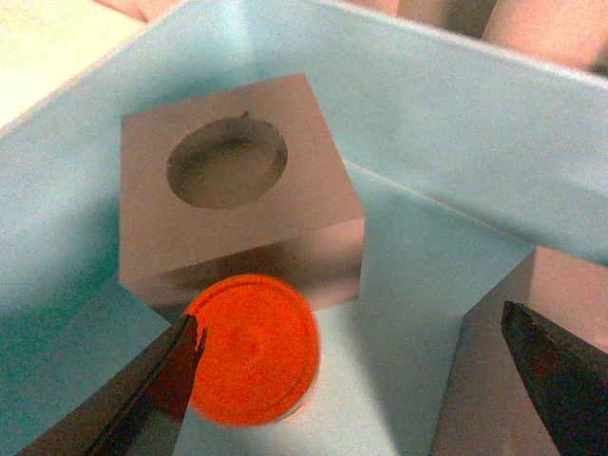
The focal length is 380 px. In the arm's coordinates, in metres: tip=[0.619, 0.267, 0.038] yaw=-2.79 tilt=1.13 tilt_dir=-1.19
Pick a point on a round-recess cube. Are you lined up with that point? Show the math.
Round-recess cube: pixel (237, 199)
Where the gripper would land, going straight down: (330, 398)
Error right in the image ≈ -0.037 m
Error up in the image ≈ 0.061 m
Image right, in the arm's axes = (cos(yaw), sin(yaw)) = (cos(-2.79), sin(-2.79)) = (-0.939, -0.344)
Image up, in the arm's axes = (-sin(yaw), cos(yaw)) = (0.344, -0.939)
Move = error right × image right + error up × image up = -0.037 × (-0.939, -0.344) + 0.061 × (0.344, -0.939) = (0.056, -0.045) m
New position = tip + move = (0.619, 0.267) + (0.056, -0.045) = (0.675, 0.222) m
Distance to move = √(0.056² + (-0.045)²) = 0.072 m
Lined up (within 0.02 m)? 0.072 ≥ 0.02, so no
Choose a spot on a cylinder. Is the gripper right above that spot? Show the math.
Cylinder: pixel (252, 347)
Where the gripper would land, going straight down: (330, 398)
Error right in the image ≈ -0.025 m
Error up in the image ≈ -0.001 m
Image right, in the arm's axes = (cos(yaw), sin(yaw)) = (cos(-2.79), sin(-2.79)) = (-0.939, -0.344)
Image up, in the arm's axes = (-sin(yaw), cos(yaw)) = (0.344, -0.939)
Move = error right × image right + error up × image up = -0.025 × (-0.939, -0.344) + (-0.001) × (0.344, -0.939) = (0.023, 0.010) m
New position = tip + move = (0.619, 0.267) + (0.023, 0.010) = (0.642, 0.277) m
Distance to move = √(0.023² + 0.010²) = 0.025 m
Lined up (within 0.02 m)? 0.025 ≥ 0.02, so no
